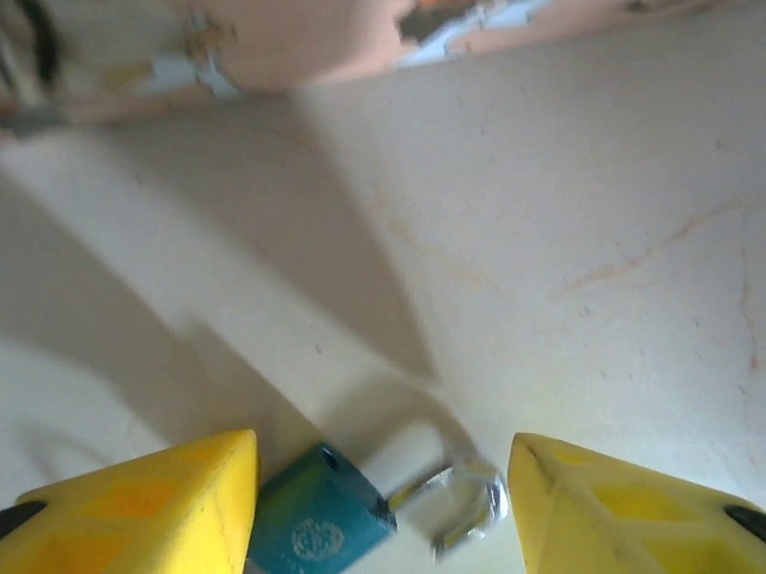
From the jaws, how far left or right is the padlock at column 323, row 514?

left: 0.012 m

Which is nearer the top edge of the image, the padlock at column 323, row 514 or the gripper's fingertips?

the gripper's fingertips

